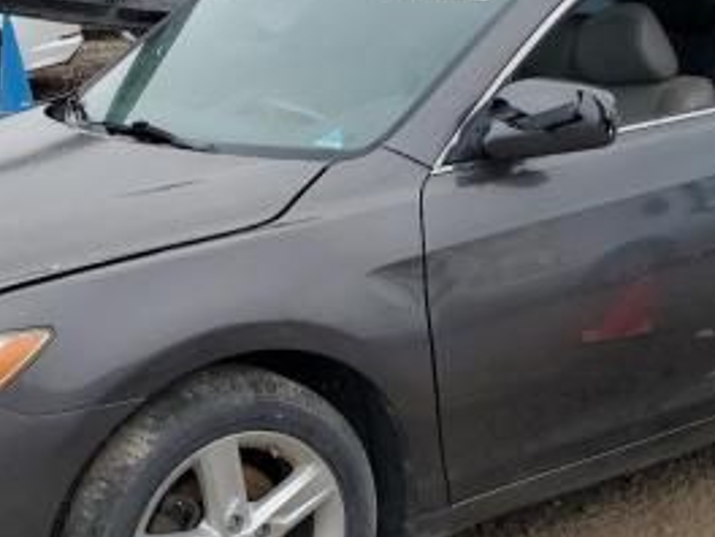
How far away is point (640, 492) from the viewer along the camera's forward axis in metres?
4.18

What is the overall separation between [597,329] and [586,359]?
0.07m

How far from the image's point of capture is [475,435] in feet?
10.9

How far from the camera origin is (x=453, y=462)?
332 centimetres

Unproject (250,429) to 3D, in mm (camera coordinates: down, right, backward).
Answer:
(323, -215, -2989)

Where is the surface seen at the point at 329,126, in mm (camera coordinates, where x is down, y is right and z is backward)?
(-329, -67, -3496)

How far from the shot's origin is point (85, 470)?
9.33 feet

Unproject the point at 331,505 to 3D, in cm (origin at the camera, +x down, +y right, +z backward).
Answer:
(50, -5, -316)

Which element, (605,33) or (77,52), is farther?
(77,52)

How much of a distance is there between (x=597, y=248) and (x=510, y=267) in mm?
249

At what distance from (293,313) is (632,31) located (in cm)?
133

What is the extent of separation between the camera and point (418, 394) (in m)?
3.21

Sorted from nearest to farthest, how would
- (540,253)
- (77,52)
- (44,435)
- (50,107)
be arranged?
(44,435), (540,253), (50,107), (77,52)

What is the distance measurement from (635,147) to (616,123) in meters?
0.12

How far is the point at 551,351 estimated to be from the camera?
11.1 ft

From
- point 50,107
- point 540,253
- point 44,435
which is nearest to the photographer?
point 44,435

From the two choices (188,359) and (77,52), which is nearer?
(188,359)

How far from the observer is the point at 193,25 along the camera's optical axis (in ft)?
13.9

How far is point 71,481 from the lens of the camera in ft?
9.27

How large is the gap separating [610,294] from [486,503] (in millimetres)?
558

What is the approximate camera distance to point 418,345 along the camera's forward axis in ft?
10.5

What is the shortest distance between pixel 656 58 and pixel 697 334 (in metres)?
0.71

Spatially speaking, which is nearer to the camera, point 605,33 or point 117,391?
point 117,391
